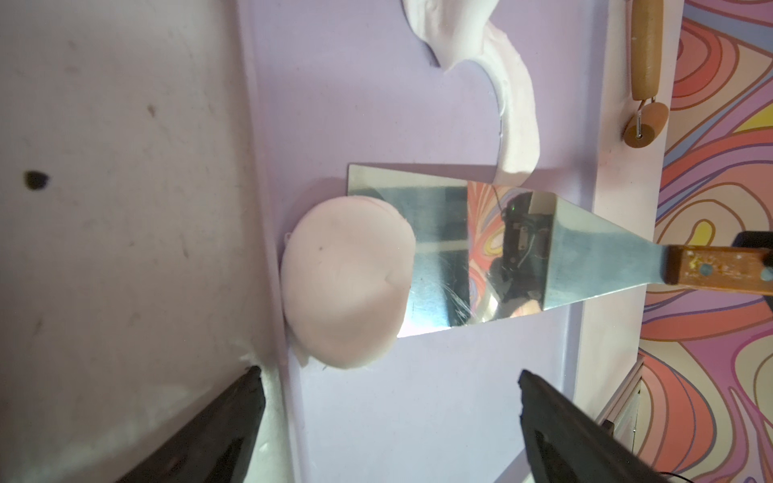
**Question:** how far left right up down to get on the steel spatula blade near (482,251)
Tell me briefly.
**Answer:** Move the gripper 5.0 cm to the right and 1.8 cm up.

**Question:** How far is the steel spatula blade near (482,251) beyond where the jaws currently end, along the gripper axis? Tell me briefly.
**Answer:** About 6.1 cm along the axis.

